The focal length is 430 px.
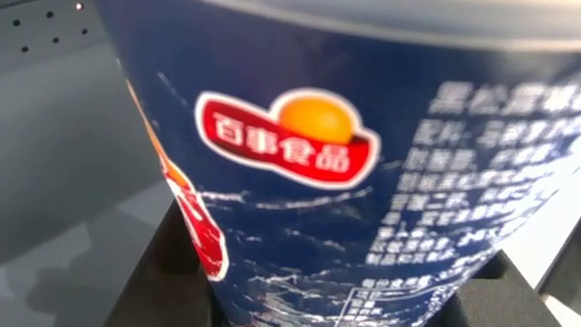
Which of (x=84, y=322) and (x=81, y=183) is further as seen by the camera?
(x=81, y=183)

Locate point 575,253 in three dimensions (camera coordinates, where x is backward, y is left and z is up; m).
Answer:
(-0.453, -0.299, -0.095)

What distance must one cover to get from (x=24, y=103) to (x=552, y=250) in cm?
53.2

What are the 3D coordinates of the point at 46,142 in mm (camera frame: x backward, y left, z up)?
(-281, 165, 14)

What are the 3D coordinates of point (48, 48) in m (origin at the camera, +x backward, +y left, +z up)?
(-0.333, 0.193, 0.092)

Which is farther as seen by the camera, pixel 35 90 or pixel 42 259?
pixel 35 90

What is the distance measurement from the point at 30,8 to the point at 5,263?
0.19m

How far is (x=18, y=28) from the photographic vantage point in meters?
0.31

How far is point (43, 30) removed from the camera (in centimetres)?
32.4

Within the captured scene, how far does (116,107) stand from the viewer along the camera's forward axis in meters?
0.32

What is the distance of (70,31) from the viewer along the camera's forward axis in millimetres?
341

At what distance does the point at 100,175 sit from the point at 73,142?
0.03 m

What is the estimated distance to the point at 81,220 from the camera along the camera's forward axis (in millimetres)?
255

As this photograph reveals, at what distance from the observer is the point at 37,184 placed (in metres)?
0.26

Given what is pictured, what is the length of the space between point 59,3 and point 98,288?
0.22 metres

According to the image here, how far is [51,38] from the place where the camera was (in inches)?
13.06

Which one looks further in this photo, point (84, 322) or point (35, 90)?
point (35, 90)

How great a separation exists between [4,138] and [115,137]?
0.07m

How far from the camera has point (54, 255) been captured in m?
0.24

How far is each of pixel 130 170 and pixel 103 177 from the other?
18 mm

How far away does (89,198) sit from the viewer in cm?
26.5
